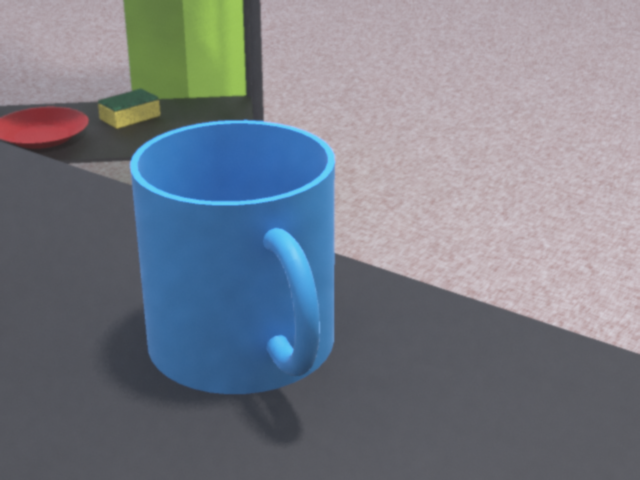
- Which one's nearer, the mug @ (236, 253) or the spot at (118, 224)?
- the mug @ (236, 253)
- please estimate depth for the spot at (592, 182)
- around 7.2 ft
- distance from camera to the spot at (343, 242)?
- around 6.5 ft
- is the spot at (432, 463) further away than 0.6 ft from cam
(yes/no)
- yes
- Which is the more faraway one, the spot at (71, 12) or the spot at (345, 238)?
- the spot at (71, 12)
- How far back from the lens is the spot at (606, 25)?
- around 10.4 ft
- Estimate, in the real 3D scene, the distance from the spot at (71, 12) to the mug @ (236, 253).
- around 10.0 ft
